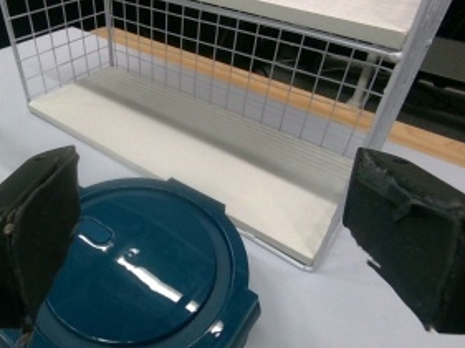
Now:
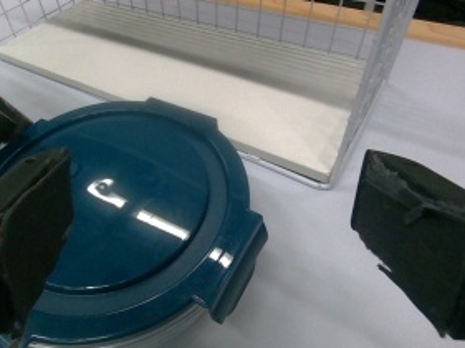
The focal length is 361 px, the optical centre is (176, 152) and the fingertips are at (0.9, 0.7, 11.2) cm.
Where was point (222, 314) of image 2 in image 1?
out of view
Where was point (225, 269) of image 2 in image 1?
[224, 341]
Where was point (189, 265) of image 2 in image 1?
[194, 335]
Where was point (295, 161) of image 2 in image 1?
[285, 244]
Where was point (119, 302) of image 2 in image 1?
out of view
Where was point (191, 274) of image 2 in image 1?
[195, 343]
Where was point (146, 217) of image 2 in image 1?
[161, 288]
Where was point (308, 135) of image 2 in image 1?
[298, 221]
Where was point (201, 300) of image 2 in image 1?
out of view
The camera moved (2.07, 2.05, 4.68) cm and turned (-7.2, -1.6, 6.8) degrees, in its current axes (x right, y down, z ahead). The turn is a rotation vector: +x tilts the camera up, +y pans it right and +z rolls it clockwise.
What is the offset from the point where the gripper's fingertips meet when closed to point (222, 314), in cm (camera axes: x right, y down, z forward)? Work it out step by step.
Same point in image 1: out of view, so can't triangulate
Depth by eye ≈ 14.4 cm
Right of the camera = (x − centre x) × depth / focal length = (222 − 176) × 14.4 / 361 = 1.8 cm
Down from the camera = (y − centre y) × depth / focal length = (314 − 152) × 14.4 / 361 = 6.5 cm
From the fingertips = (right, down, depth) − fingertips = (1.8, 6.5, 14.4) − (0.9, 0.7, 11.2) = (0.9, 5.8, 3.2) cm
Between the fingers? no
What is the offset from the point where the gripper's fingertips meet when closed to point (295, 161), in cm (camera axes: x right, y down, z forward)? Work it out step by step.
Same point in image 1: (285, 244)
Lens distortion: small
With the camera's turn undone = (285, 244) rotated by (7.2, 1.6, -6.8) degrees = (301, 184)
Shift in y = 184 − 161 = 23 px
Pixels from centre = 184 − 152 = 32 px
Depth = (focal length × move down − pixels from centre × move ahead) / shift = (361 × 2.05 − 32 × 4.68) / 23 = (740.05 − 149.76) / 23 = 590.29 / 23 = 25.7 cm
Right of the camera = (x − centre x) × depth / focal length = (295 − 176) × 25.7 / 361 = 8.5 cm
Down from the camera = (y − centre y) × depth / focal length = (161 − 152) × 25.7 / 361 = 0.6 cm
From the fingertips = (right, down, depth) − fingertips = (8.5, 0.6, 25.7) − (0.9, 0.7, 11.2) = (7.6, -0.1, 14.5) cm
Between the fingers? no
